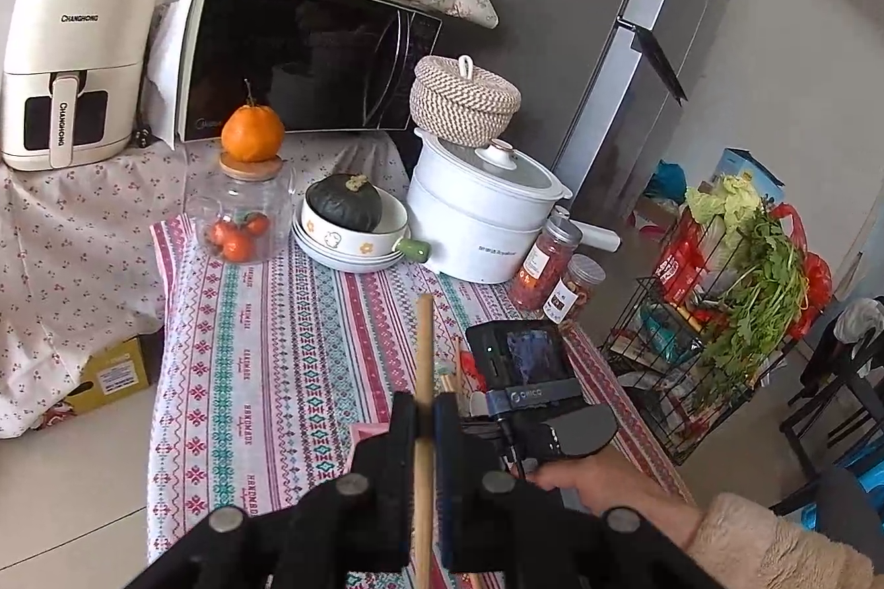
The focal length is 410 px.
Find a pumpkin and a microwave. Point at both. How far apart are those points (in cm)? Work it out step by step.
Pumpkin: pixel (347, 201), depth ≈ 50.5 cm
Microwave: pixel (329, 51), depth ≈ 52.9 cm
Offset across the image ≈ 26.0 cm
Depth offset = 52.9 - 50.5 = 2.4 cm
Straight-line distance = √(offset across the image² + depth offset²) = √(26.0² + 2.4²) = 26.1 cm
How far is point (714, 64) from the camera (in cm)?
197.1
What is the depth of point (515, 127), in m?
0.79
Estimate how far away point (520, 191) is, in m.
0.51
